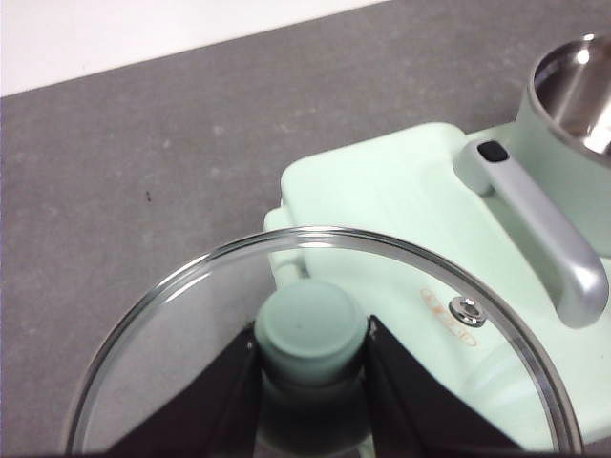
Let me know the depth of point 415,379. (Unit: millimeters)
86

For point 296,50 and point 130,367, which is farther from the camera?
point 296,50

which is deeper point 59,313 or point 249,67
point 249,67

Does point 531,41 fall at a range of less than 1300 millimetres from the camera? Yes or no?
yes

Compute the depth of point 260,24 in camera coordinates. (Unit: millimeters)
662

